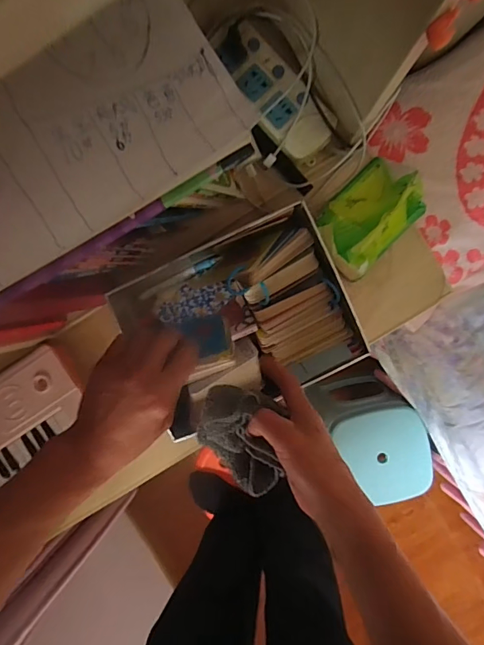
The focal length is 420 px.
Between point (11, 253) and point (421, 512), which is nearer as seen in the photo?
point (11, 253)

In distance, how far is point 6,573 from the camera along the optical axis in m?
0.29

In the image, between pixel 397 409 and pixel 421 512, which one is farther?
pixel 421 512

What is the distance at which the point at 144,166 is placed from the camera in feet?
0.81

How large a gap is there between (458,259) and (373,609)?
0.63m

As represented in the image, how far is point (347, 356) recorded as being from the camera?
470 millimetres

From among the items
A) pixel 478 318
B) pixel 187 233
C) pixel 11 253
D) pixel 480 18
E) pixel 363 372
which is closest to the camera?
pixel 11 253

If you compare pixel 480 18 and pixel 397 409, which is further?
pixel 397 409

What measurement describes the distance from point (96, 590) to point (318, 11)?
1.36 m

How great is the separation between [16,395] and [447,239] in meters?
0.71

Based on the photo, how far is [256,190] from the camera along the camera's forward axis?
523 mm

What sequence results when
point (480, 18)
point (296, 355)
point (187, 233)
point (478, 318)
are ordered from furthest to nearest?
1. point (478, 318)
2. point (480, 18)
3. point (187, 233)
4. point (296, 355)

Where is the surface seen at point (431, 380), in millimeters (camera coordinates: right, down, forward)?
(391, 121, 875)

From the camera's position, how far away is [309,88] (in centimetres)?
46.9

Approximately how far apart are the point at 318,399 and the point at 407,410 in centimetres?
25.8

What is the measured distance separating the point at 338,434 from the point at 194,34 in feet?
3.60

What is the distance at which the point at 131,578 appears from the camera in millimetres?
1235

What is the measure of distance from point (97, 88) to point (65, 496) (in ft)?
0.93

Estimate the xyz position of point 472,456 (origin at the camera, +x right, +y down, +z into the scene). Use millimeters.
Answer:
(484, 281, 893)

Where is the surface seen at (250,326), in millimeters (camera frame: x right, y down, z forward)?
(10, 5, 486)

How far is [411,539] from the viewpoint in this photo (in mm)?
1471

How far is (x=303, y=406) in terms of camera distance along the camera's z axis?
0.39 meters

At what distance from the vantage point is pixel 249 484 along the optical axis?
374mm
